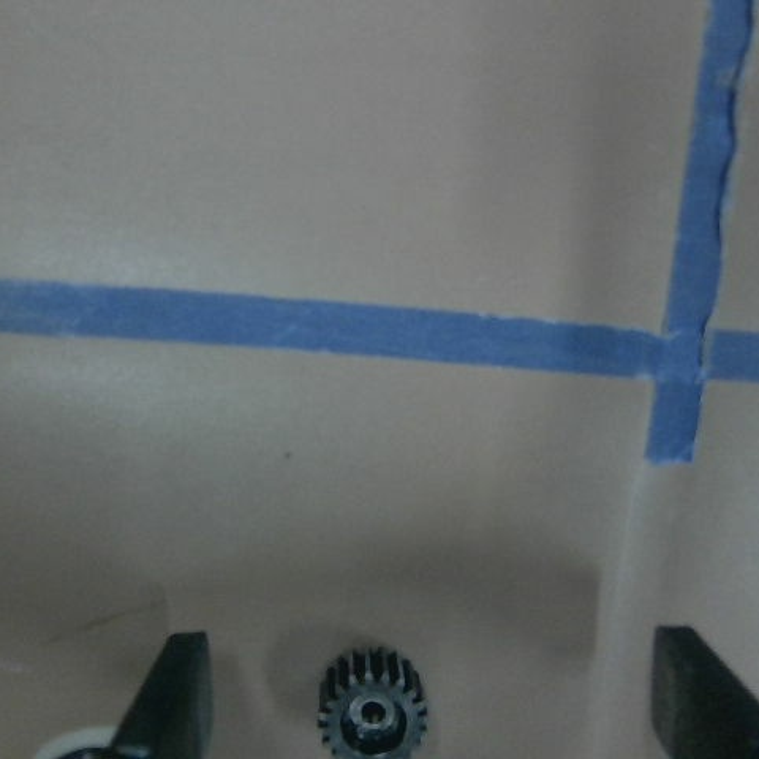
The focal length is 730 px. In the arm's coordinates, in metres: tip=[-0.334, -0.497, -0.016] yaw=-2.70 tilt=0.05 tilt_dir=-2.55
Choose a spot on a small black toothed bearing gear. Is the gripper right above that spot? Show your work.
Small black toothed bearing gear: pixel (373, 710)
Going straight down, the gripper lands at: (426, 645)
Gap right in the picture ≈ -0.012 m
Gap up in the picture ≈ -0.007 m
Picture right, in the arm's axes = (cos(yaw), sin(yaw)) = (cos(-2.70), sin(-2.70)) = (-0.904, -0.427)
Picture up, in the arm's axes = (-sin(yaw), cos(yaw)) = (0.427, -0.904)
Move = gap right * picture right + gap up * picture up = -0.012 * (-0.904, -0.427) + (-0.007) * (0.427, -0.904) = (0.008, 0.011) m
Goal = tip + move = (-0.334, -0.497) + (0.008, 0.011) = (-0.326, -0.486) m
Distance to move = sqrt(0.008^2 + 0.011^2) = 0.014 m
Lined up (within 0.02 m)? 0.014 < 0.02, so yes
